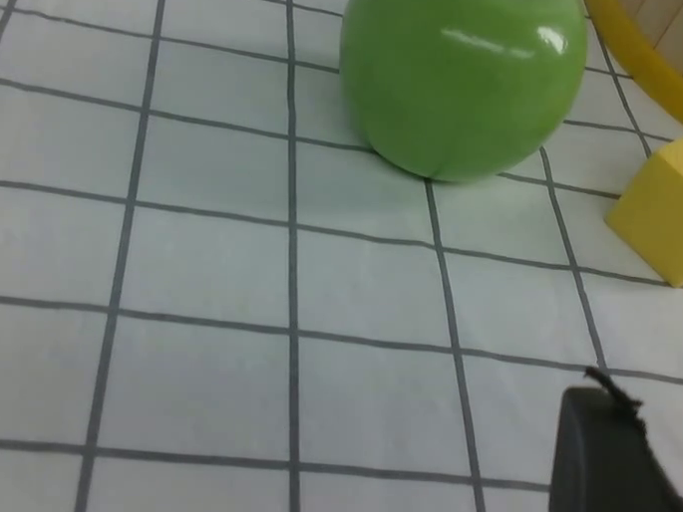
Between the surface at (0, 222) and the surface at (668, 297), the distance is 209 mm.
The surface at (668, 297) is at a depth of 299 mm.
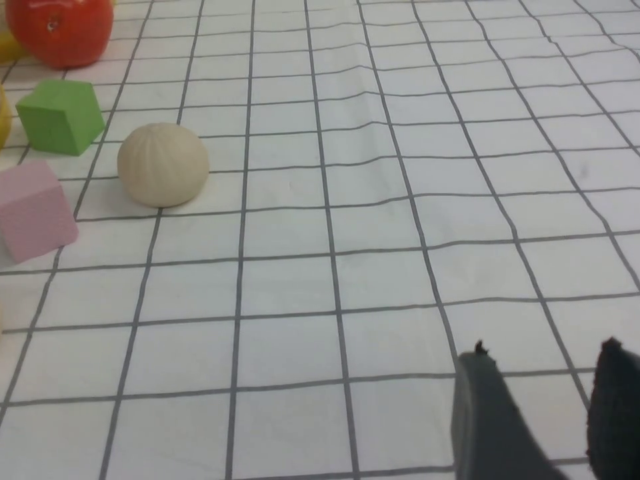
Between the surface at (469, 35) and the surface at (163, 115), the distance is 256 mm.
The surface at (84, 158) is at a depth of 388 mm.
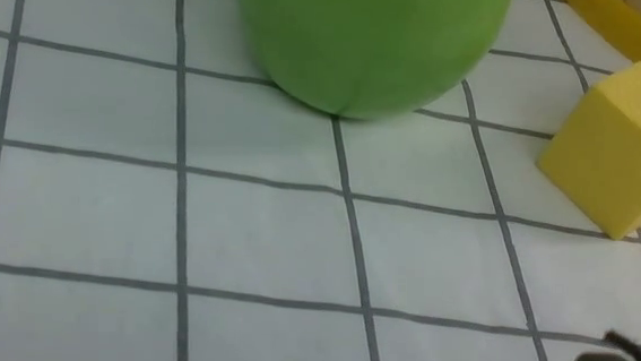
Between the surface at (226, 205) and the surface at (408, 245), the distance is 51 mm.
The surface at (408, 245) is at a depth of 280 mm.
